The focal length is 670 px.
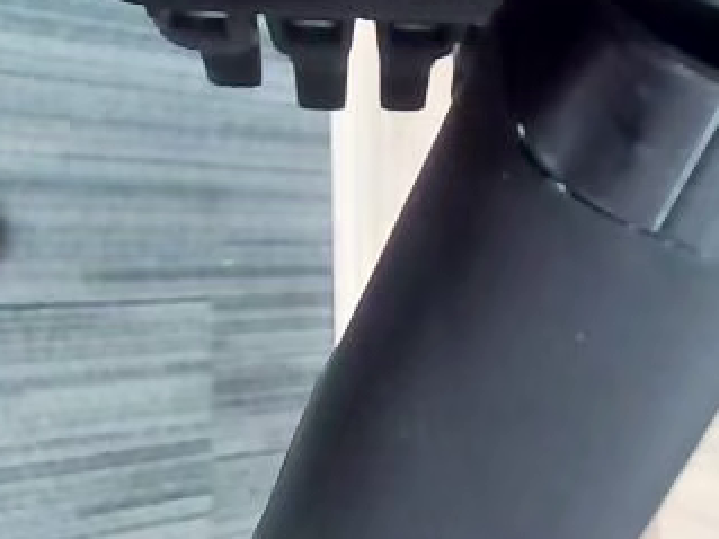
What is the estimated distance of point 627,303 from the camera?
2.15 inches

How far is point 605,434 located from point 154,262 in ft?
1.92

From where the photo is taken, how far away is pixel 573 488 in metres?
0.06

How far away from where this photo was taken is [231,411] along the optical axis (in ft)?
2.08

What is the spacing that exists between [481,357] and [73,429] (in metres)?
0.59

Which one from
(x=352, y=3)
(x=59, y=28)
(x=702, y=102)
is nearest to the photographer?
(x=702, y=102)

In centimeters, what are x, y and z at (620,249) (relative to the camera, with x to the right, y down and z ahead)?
(2.1, -0.2, 5.3)

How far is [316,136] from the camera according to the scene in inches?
26.60

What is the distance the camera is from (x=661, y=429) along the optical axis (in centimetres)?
6.0

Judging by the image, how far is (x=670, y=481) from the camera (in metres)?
0.07

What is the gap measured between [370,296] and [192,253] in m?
0.58

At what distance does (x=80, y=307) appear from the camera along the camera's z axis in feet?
1.92

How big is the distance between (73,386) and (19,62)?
0.27m

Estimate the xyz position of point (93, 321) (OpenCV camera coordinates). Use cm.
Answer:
(-21.8, 4.1, 59.0)

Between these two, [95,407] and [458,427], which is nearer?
[458,427]

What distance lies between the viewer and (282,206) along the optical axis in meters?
0.66

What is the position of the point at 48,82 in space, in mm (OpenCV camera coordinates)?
(-256, -156, 580)

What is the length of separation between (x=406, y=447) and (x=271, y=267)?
1.959ft

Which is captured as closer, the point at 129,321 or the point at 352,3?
the point at 352,3

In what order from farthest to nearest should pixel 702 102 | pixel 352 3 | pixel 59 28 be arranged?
1. pixel 59 28
2. pixel 352 3
3. pixel 702 102

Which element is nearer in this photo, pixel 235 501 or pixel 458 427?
pixel 458 427

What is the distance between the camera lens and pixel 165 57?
617mm

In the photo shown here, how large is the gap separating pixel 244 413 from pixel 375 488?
59.5cm
